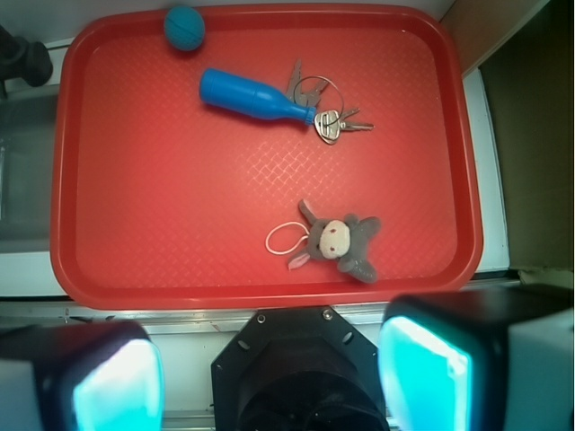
the keys at (329,122) z-depth:
324 millimeters
camera depth of the spot at (521,272):
314 millimeters
the spot at (367,136) z distance from camera:
326 millimeters
lens-to-spot at (538,173) distance:
278 millimeters
sensor-to-spot at (101,206) distance:
317 millimeters
the keys at (329,122)–the spot at (241,302) distance:
213 millimeters
